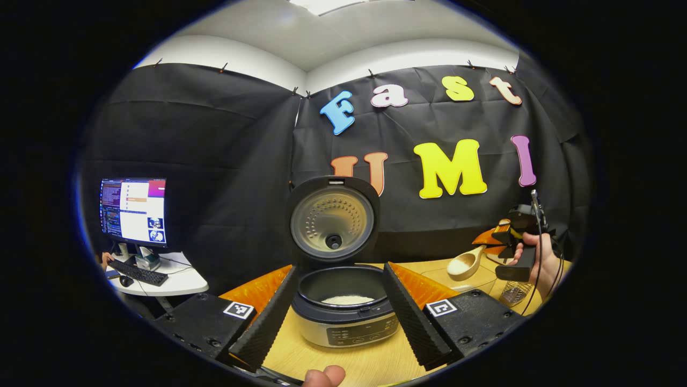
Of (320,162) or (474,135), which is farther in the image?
(320,162)

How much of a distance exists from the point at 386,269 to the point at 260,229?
841mm

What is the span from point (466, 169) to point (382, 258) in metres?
0.609

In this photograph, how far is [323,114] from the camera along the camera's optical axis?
39.22 inches

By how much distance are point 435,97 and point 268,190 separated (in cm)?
107.0

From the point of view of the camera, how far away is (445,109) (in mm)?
628

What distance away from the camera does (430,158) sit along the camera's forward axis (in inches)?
26.47

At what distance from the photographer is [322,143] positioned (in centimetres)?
97.3

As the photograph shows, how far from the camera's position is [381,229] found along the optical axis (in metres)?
0.755

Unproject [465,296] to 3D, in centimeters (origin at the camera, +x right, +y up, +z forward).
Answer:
(6.9, -6.5, 6.1)

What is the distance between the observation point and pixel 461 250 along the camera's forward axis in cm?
61.1

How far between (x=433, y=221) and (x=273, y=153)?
3.078 ft

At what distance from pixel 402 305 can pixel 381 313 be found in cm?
14.6

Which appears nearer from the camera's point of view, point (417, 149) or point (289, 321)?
point (289, 321)

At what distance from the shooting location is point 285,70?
1.313 metres

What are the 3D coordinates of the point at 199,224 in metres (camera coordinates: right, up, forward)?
(-0.700, -0.165, 0.612)

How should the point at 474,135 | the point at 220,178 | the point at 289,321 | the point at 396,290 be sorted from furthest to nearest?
the point at 220,178 → the point at 474,135 → the point at 289,321 → the point at 396,290

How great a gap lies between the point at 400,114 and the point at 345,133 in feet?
1.081

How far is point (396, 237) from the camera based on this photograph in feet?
2.358

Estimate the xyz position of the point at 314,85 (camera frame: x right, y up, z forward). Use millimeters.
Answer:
(-281, 1297, 1423)

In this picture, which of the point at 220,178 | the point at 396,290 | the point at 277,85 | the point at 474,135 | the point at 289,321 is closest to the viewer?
the point at 396,290

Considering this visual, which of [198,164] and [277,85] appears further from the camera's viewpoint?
[277,85]

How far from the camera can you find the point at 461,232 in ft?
1.979
